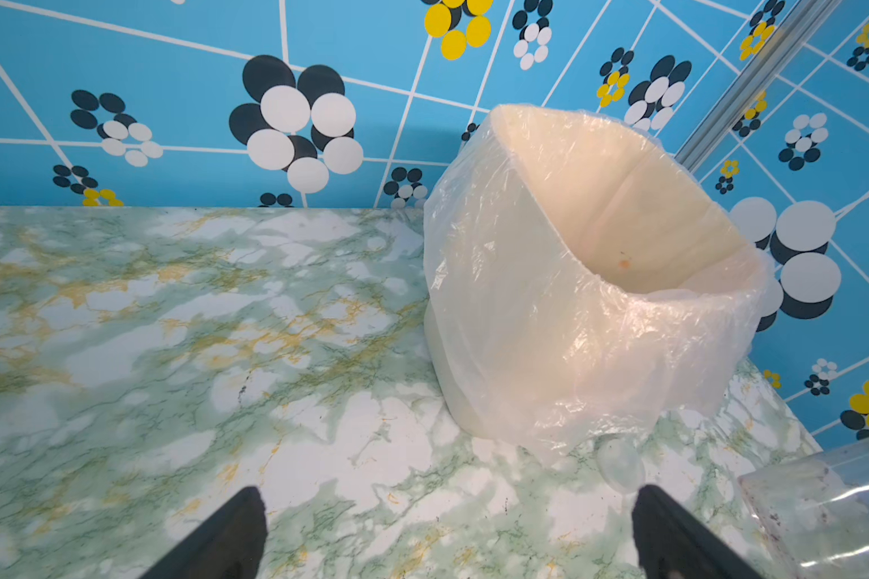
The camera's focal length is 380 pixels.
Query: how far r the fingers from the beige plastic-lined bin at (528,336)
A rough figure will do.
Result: 16 centimeters
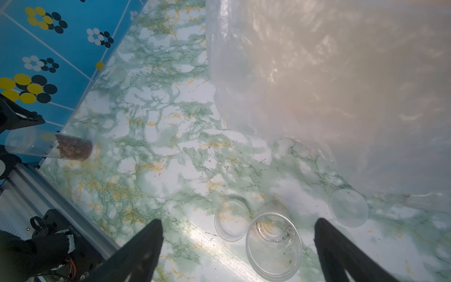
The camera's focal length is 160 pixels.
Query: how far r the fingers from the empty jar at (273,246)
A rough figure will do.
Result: 23 centimeters
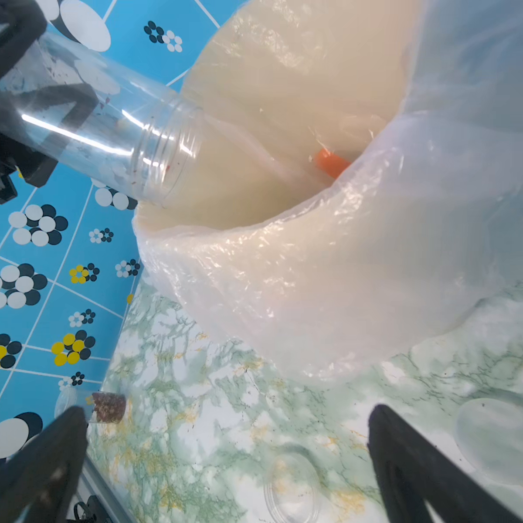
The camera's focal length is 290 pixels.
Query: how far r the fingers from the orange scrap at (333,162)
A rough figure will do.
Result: 30 centimeters
